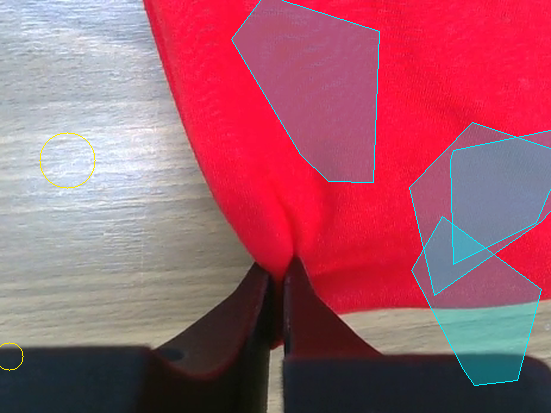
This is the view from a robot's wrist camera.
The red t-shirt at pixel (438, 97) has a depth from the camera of 13.3 cm.
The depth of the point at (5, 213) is 14.0 cm.
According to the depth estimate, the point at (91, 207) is 14.1 cm from the camera.
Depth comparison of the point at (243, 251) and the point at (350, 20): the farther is the point at (243, 251).
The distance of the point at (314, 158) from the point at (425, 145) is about 3.4 cm.
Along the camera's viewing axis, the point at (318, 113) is 13.4 cm out.
